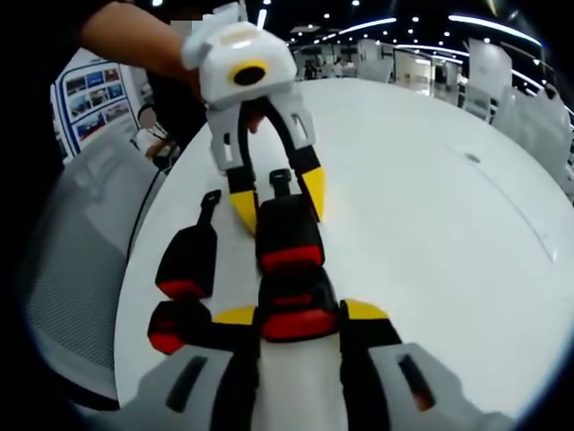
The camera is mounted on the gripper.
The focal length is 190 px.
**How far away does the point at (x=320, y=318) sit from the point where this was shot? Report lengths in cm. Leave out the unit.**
10

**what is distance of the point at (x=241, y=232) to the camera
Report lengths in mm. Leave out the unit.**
193

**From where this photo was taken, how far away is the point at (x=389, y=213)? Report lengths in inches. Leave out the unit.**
7

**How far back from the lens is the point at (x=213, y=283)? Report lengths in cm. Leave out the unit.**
15

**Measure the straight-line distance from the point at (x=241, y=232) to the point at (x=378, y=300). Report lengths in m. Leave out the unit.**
0.14

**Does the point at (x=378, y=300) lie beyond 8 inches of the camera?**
no

